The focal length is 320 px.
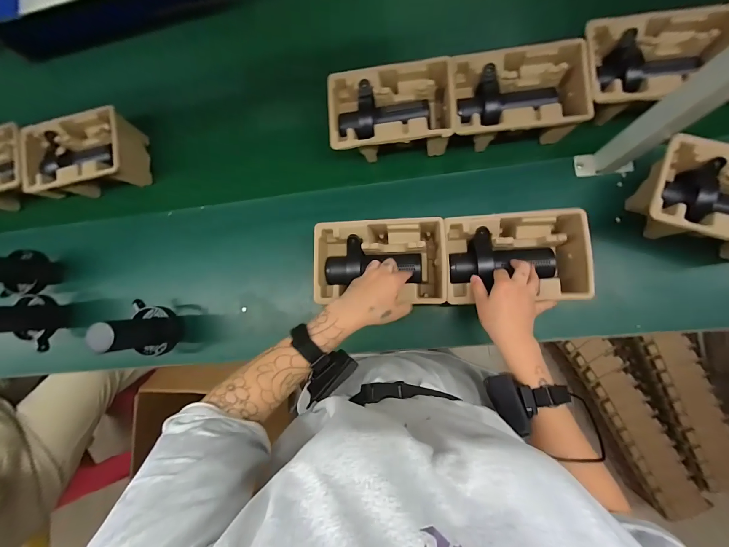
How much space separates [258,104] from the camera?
2.622ft

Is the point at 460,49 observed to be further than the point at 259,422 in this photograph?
Yes

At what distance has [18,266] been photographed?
0.694 meters

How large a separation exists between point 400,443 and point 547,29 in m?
0.863

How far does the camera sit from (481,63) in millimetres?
564

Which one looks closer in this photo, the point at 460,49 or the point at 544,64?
the point at 544,64

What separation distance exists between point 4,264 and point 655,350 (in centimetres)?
172.4

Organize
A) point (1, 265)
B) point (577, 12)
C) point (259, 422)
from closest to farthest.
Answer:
point (259, 422)
point (1, 265)
point (577, 12)

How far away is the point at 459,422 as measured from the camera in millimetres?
304

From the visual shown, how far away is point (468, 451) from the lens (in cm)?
24.6

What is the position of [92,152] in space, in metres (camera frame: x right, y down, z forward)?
(-0.585, -0.259, 0.691)

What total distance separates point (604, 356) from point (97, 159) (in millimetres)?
1456

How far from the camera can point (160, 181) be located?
0.763m

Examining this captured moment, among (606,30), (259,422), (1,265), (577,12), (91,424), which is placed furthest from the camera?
(91,424)

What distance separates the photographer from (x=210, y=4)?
729 millimetres

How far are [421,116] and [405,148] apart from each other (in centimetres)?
9.3

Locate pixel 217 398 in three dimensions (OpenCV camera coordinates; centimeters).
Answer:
(-16.4, 13.9, 35.9)

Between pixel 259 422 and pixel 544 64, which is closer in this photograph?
pixel 259 422

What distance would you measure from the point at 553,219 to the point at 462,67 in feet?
1.022

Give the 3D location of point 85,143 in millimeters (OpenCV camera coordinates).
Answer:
(-589, -276, 679)

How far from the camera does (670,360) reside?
0.991m

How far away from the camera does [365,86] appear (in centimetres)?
59.0

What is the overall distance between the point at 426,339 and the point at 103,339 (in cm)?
57.3
